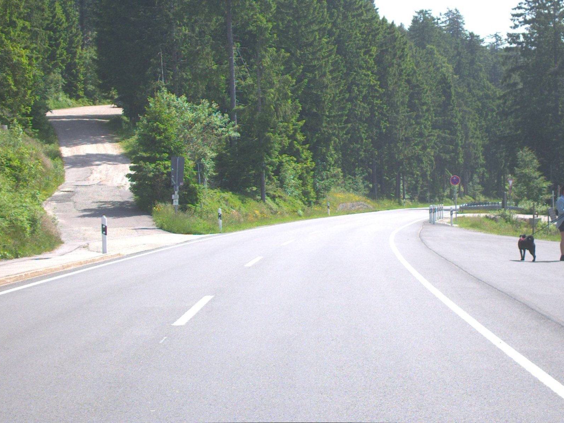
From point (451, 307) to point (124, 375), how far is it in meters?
6.93

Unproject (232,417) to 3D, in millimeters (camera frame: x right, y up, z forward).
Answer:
(-342, -1403, 8309)

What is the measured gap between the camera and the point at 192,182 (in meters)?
53.7

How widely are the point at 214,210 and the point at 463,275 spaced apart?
131ft

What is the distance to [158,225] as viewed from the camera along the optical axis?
175 ft

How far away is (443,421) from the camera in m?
8.02

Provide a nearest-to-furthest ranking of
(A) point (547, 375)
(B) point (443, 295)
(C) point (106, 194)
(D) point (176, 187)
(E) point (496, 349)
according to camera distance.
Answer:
(A) point (547, 375) < (E) point (496, 349) < (B) point (443, 295) < (D) point (176, 187) < (C) point (106, 194)

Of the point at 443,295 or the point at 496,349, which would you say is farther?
the point at 443,295

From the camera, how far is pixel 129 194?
209ft

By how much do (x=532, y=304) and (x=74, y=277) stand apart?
33.3 ft

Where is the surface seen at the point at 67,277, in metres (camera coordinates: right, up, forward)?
(-4.07, -1.24, 22.88)

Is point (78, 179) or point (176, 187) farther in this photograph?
point (78, 179)

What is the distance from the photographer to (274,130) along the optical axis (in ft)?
259

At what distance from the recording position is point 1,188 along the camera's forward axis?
34.6 m

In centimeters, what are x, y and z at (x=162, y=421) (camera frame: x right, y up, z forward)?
(-79, -139, 802)

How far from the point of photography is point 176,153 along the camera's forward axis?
58674mm

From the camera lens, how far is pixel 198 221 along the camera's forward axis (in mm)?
53144

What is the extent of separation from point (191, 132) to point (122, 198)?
5045 mm

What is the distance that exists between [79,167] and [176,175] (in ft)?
67.4

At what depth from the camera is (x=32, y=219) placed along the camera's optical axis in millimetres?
34804

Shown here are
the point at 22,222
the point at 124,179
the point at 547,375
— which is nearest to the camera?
the point at 547,375

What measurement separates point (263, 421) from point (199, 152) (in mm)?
53830

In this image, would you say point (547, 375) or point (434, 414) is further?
point (547, 375)
